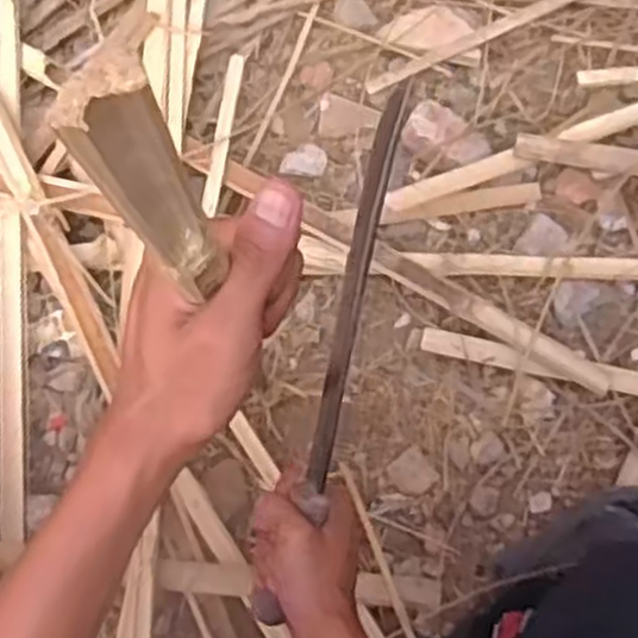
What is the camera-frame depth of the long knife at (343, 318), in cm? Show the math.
Opposite edges: (409, 88), (268, 624)
Actual span across the view ~ 38.4 cm
Span in the image = sqrt((409 - 268)**2 + (624 - 88)**2) = 554 px
Focal length ~ 890 px
Distance from the camera = focal length * actual span / span in the image = 890 * 38.4 / 554 = 61.7 cm
